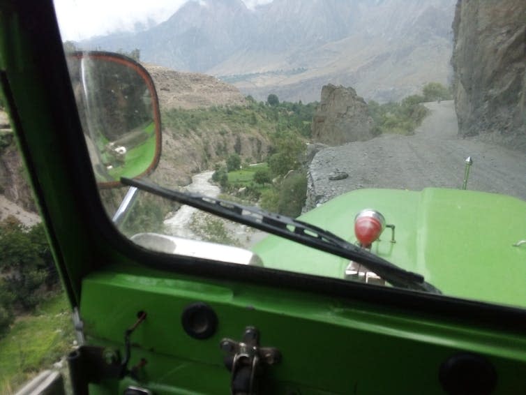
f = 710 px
longest side of the mirror housing seen at (116, 115)	0.22m
estimated depth of the mirror housing seen at (116, 115)	1.21m
